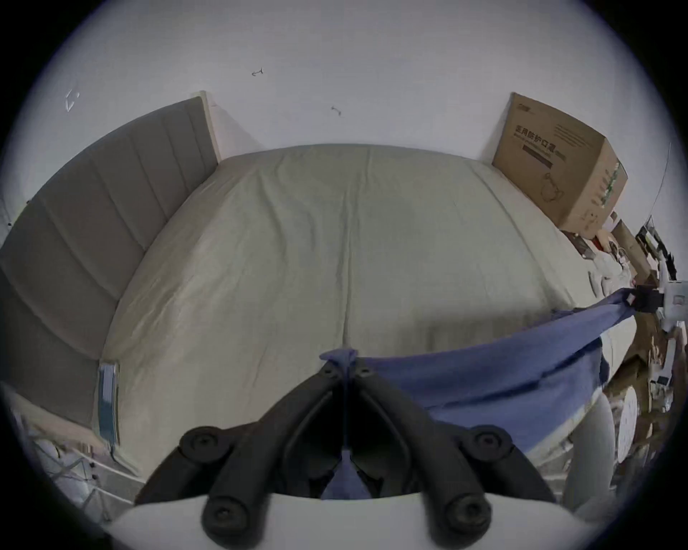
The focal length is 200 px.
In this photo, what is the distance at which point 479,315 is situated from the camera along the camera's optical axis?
0.288 m

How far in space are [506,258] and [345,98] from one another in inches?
34.15

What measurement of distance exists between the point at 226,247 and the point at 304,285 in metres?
0.202

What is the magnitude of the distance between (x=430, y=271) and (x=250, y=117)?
0.970m

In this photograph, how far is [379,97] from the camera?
2.168ft

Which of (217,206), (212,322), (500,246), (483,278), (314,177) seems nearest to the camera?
(212,322)

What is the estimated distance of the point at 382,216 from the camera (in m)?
0.441

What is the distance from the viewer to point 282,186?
53.1 centimetres

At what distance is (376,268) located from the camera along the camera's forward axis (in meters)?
0.345

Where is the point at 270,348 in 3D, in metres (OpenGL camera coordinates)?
(-0.100, -0.099, -0.254)

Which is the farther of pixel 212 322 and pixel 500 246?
pixel 500 246

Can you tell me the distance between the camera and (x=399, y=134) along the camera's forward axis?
804mm

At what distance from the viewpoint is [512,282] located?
0.330 m

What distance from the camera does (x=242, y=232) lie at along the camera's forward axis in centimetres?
40.5

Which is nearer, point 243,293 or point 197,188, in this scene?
point 243,293

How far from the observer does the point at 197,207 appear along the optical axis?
0.489 meters

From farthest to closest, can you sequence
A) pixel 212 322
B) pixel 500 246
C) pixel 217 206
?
1. pixel 217 206
2. pixel 500 246
3. pixel 212 322

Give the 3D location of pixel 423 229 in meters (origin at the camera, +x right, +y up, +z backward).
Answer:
(0.172, 0.101, -0.416)

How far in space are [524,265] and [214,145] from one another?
4.017ft

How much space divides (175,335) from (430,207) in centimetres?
61.3

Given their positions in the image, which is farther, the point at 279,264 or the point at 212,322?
the point at 279,264

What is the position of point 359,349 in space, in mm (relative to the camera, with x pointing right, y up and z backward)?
(20, -98, -258)

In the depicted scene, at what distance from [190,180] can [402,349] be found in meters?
0.845
